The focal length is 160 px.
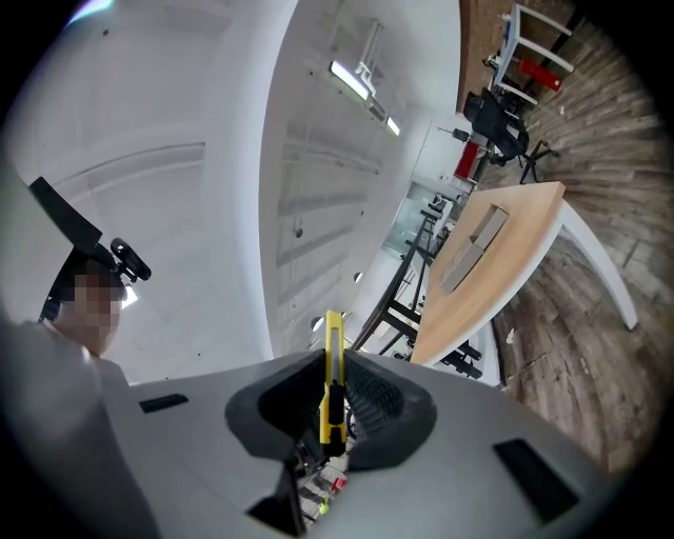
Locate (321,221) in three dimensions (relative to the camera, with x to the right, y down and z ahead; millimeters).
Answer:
(-431, -1489, 4549)

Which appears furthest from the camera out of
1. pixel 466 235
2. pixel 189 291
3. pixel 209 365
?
pixel 209 365

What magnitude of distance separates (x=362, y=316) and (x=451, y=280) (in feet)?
29.336

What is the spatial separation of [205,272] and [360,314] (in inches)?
320.90

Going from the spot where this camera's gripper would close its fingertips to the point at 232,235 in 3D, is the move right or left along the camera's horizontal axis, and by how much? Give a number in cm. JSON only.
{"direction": "left", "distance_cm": 120.0}

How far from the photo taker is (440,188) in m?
5.279

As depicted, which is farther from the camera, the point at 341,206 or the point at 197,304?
the point at 341,206

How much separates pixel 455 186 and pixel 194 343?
842.3 centimetres

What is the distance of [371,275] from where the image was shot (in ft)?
26.252

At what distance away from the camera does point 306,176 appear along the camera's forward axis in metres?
3.101

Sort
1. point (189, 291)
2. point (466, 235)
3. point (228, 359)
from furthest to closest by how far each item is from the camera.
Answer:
point (228, 359) → point (189, 291) → point (466, 235)

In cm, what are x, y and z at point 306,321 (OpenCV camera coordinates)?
(-120.8, 203.5, 633.3)

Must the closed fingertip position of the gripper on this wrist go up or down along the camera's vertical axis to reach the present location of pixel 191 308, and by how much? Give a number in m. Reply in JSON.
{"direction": "down", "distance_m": 0.647}

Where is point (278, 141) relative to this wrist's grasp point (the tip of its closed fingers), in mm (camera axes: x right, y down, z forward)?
(-416, -1010, 828)

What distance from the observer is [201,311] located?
2581mm

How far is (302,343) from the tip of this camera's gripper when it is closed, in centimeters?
753.7

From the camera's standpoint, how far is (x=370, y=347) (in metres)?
8.488

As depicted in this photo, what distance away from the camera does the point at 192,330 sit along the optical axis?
8.294 feet

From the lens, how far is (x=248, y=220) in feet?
4.292

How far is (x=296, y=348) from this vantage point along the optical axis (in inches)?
254.37

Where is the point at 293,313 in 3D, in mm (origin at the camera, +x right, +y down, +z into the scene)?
(-1534, 1463, 5477)

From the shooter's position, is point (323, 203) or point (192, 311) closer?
point (192, 311)

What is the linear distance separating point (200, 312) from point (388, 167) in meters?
7.195

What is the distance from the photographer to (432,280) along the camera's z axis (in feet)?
3.653

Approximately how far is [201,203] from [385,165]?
599.4 cm

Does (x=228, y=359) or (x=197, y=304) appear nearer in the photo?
(x=197, y=304)

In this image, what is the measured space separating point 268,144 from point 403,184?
5828 millimetres
